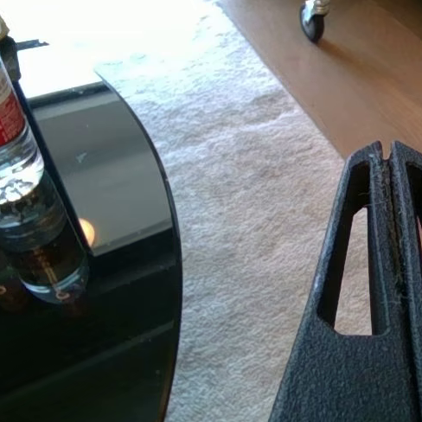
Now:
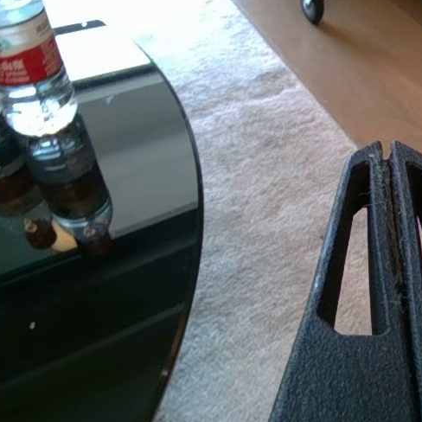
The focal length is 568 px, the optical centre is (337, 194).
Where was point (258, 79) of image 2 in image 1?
[254, 102]
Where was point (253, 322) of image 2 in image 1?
[245, 375]
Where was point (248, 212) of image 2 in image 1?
[242, 250]
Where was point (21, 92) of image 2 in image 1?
out of view
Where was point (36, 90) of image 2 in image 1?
out of view
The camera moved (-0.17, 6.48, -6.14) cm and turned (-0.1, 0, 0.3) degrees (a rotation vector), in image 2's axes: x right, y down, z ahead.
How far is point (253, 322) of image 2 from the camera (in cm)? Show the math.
Match in image 1: (245, 375)
Lens distortion: small
Without the rotation = (245, 375) rotated by (0.1, 0, -0.3) degrees = (246, 374)
Parallax in y = 374 - 322 = 52 px
Pixels from centre = 374 - 194 = 180 px
Depth = (focal length * move down - pixels from centre * move ahead) / parallax = (568 * 6.48 - 180 * (-6.14)) / 52 = (3680.64 - (-1105.2)) / 52 = 4785.84 / 52 = 92.0 cm
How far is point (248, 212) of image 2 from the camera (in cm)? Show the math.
Match in image 1: (242, 250)
Lens distortion: small
Without the rotation = (242, 250) rotated by (0.1, 0, -0.3) degrees = (242, 249)
Parallax in y = 249 - 212 = 37 px
Pixels from centre = 249 - 194 = 55 px
Depth = (focal length * move down - pixels from centre * move ahead) / parallax = (568 * 6.48 - 55 * (-6.14)) / 37 = (3680.64 - (-337.7)) / 37 = 4018.34 / 37 = 108.6 cm
